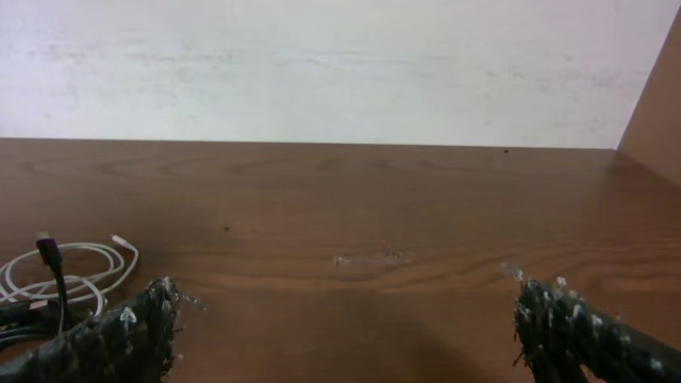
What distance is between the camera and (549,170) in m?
0.564

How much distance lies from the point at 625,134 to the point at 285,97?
2.034 feet

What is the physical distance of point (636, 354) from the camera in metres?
0.060

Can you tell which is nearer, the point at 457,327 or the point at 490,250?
the point at 457,327

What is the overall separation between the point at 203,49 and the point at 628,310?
0.619 metres

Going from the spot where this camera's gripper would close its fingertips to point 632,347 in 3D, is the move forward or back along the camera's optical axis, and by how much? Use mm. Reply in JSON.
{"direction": "back", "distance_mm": 33}

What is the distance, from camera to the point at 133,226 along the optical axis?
0.395m

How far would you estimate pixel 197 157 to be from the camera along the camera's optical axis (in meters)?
0.550

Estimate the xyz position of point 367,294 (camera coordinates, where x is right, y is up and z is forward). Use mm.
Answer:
(29, -97, 322)

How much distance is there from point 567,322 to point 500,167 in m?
0.545

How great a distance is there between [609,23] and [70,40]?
836 mm

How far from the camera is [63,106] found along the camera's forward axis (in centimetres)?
57.1

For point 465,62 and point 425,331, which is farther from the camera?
point 465,62

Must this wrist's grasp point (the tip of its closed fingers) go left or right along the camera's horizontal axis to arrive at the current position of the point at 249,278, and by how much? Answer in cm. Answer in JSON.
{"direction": "left", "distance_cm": 8.4}

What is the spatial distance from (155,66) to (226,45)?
0.393 ft

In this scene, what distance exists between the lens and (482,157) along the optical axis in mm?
594

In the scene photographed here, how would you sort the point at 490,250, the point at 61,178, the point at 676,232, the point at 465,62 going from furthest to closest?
the point at 465,62 → the point at 61,178 → the point at 676,232 → the point at 490,250

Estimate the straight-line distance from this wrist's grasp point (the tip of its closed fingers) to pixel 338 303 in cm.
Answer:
22.7

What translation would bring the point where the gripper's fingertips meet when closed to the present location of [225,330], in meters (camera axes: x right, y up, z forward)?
(-0.092, -0.081, 0.188)

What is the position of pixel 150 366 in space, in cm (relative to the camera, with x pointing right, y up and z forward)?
(-4.6, -4.4, 8.5)

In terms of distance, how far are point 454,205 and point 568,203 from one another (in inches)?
6.51

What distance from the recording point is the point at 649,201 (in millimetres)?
491

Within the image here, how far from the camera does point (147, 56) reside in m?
0.537

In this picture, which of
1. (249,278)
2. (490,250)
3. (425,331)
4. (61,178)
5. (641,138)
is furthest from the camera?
(641,138)

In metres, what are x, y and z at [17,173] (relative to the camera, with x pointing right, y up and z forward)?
(-0.453, 0.023, 0.485)

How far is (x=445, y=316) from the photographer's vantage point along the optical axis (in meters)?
0.304

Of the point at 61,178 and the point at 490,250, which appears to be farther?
the point at 61,178
